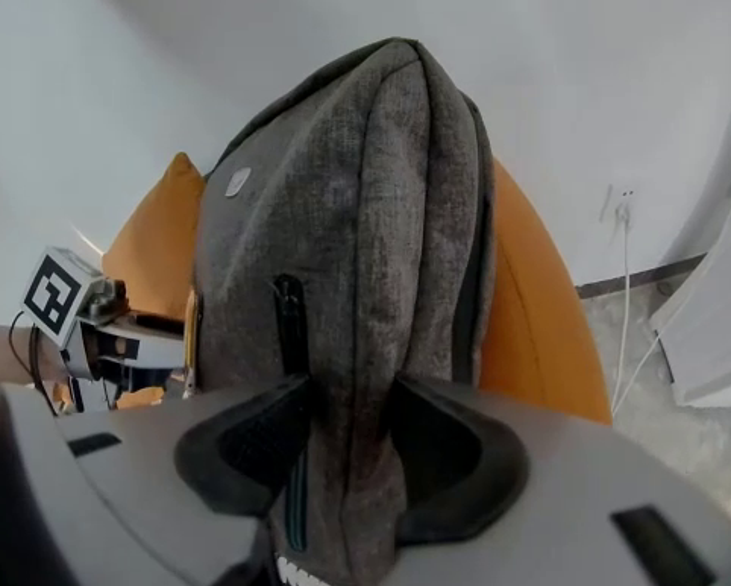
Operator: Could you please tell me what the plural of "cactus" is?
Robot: The plural of "cactus" is "cacti", although "cactuses" is also accepted.
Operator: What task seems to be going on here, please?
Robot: Handling a backpack, perhaps its zip
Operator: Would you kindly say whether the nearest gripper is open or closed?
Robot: Partly open, with fabric between its jaws
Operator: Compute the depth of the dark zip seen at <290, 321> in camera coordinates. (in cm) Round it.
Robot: 11 cm
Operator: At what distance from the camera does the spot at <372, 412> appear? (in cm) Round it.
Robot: 11 cm
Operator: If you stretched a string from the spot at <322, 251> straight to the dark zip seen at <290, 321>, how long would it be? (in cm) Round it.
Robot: 4 cm
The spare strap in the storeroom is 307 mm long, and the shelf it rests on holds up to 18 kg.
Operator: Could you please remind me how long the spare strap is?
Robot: 307 mm
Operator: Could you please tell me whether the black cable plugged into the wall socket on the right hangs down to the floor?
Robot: The cable hanging from that socket down to the floor is actually white, not black.
